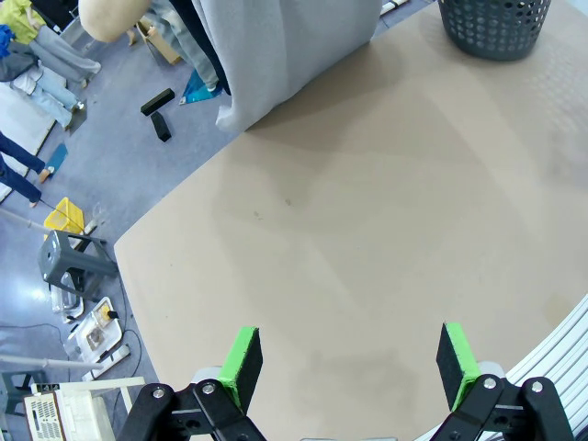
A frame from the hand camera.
<question>Of the point at 532,323 and the point at 196,129, which sits deeper in the scene?</question>
<answer>the point at 196,129</answer>
<question>For this image, determine the depth of the point at 350,137.</question>
<answer>532 millimeters</answer>
<question>What's the depth of the point at 447,68 in this frame?</question>
<answer>505 millimeters</answer>
<question>Find the distance between the point at 384,214 and the camera.</question>
<answer>474 millimeters</answer>
<question>Along the viewing direction, how far away is the point at 387,76?</question>
<answer>543 millimeters</answer>
